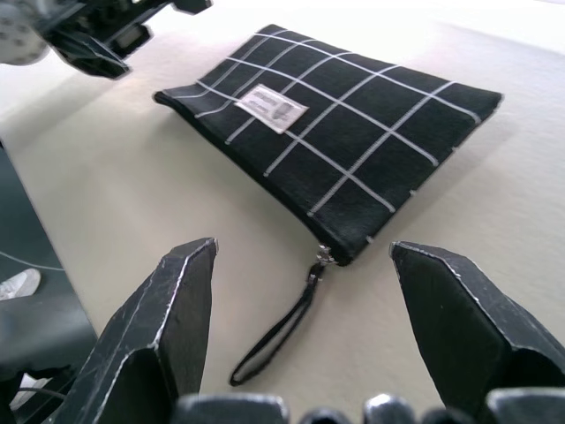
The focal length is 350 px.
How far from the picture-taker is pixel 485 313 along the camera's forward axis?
0.207 feet

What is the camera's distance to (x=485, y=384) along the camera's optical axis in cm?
6.1

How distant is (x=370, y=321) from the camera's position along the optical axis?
0.156 m

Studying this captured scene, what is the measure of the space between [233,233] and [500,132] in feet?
0.534

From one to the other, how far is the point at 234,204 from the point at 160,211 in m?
0.053

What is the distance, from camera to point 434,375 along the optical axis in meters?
0.075

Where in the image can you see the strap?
[281,329]

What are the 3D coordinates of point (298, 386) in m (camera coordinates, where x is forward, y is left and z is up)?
(0.149, -0.009, -0.075)

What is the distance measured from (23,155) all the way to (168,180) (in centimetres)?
17.2

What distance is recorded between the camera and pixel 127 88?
325 millimetres

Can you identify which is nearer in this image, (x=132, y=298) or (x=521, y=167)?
(x=132, y=298)

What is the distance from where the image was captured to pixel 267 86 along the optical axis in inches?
9.74

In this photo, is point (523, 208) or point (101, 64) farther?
point (101, 64)

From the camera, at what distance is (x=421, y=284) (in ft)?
0.273

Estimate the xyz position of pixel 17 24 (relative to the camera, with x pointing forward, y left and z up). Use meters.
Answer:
(0.281, 0.214, 0.154)

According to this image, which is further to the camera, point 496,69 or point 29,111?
point 29,111

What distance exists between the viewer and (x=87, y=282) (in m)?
0.214

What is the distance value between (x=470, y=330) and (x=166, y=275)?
6.1 cm
